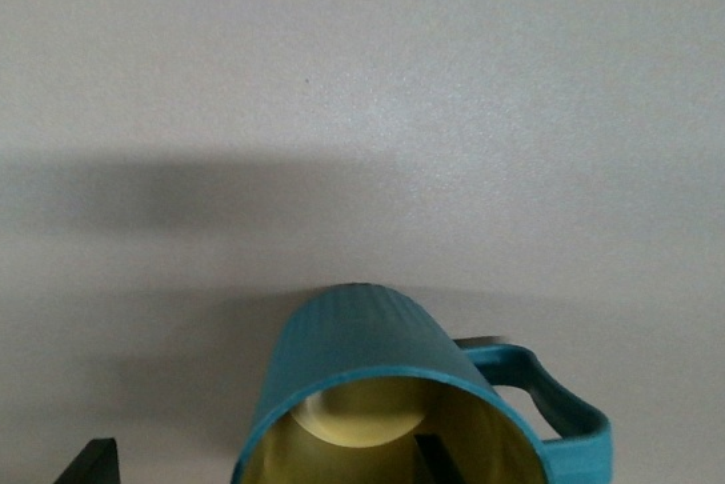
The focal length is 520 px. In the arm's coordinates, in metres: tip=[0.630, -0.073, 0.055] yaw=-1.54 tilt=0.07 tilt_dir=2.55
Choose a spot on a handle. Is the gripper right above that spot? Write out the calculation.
Handle: at (581, 455)
Going straight down, the gripper lands at: (267, 444)
Error right in the image ≈ 0.090 m
Error up in the image ≈ 0.005 m, after correcting for the viewing angle (in raw pixels, the point is below the landing spot)
Image right, in the arm's axes = (cos(yaw), sin(yaw)) = (cos(-1.54), sin(-1.54)) = (0.031, -1.000)
Image up, in the arm's axes = (-sin(yaw), cos(yaw)) = (1.000, 0.031)
Move = error right × image right + error up × image up = 0.090 × (0.031, -1.000) + 0.005 × (1.000, 0.031) = (0.008, -0.090) m
New position = tip + move = (0.630, -0.073) + (0.008, -0.090) = (0.638, -0.163) m
Distance to move = √(0.008² + (-0.090)²) = 0.090 m
Lined up (within 0.02 m)? 0.090 ≥ 0.02, so no
